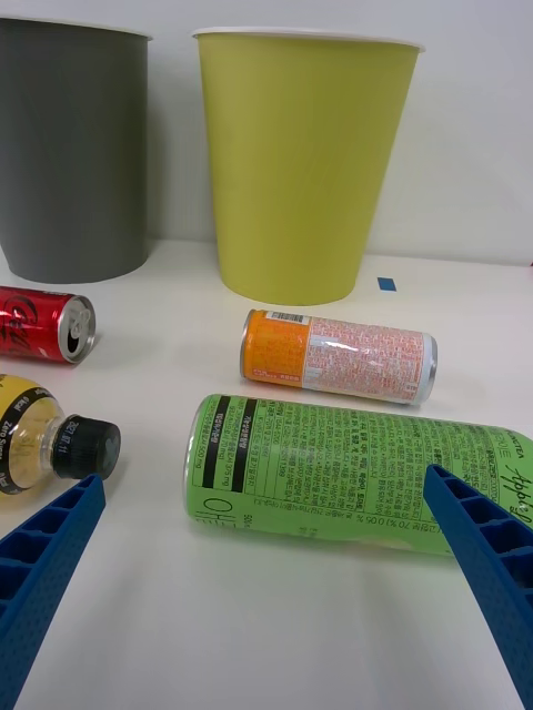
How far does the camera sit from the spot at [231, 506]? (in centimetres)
19.3
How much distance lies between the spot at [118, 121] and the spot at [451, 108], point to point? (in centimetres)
37.0
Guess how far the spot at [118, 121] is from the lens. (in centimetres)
40.1
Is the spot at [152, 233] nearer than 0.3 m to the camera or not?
No
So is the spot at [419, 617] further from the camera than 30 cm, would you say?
No
